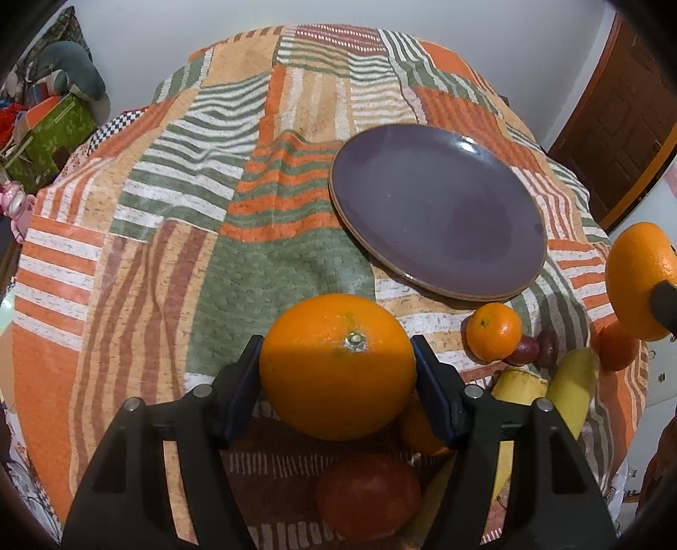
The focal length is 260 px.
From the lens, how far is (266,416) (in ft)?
0.367

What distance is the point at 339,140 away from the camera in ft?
0.768

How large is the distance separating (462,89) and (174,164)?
0.449m

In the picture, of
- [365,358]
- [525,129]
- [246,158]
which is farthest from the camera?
[525,129]

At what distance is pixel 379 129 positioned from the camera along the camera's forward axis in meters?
0.219

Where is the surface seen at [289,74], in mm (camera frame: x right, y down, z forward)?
(-71, -278, 283)

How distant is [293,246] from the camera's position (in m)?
0.169

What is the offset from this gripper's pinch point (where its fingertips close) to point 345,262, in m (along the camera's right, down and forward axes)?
(0.004, -0.041, 0.029)

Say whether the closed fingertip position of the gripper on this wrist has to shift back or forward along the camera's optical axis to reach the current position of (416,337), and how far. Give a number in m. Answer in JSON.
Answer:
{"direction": "back", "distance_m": 0.022}

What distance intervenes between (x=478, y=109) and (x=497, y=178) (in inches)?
8.76

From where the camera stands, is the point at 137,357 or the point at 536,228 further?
the point at 536,228

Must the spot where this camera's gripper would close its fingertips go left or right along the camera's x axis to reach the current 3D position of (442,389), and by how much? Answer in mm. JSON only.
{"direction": "right", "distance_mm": 34}

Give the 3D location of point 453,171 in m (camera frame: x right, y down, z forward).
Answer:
(0.109, -0.097, 0.219)

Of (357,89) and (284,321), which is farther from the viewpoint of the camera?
(357,89)

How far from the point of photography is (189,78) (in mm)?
284

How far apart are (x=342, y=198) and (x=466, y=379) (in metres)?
0.141

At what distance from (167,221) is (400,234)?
0.165 m

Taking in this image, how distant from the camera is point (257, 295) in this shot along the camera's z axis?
0.151 meters

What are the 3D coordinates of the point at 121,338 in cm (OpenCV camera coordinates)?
(-13.8, 4.2, 11.8)

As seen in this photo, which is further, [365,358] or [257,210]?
[257,210]

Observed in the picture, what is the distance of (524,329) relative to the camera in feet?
0.474

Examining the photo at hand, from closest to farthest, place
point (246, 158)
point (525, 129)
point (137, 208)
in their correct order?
1. point (137, 208)
2. point (246, 158)
3. point (525, 129)

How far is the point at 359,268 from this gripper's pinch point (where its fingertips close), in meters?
0.048

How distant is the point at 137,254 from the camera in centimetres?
15.6

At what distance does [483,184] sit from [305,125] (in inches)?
7.21

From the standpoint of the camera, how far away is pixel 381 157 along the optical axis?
0.683 feet

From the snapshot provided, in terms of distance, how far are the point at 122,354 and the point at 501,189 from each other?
333mm
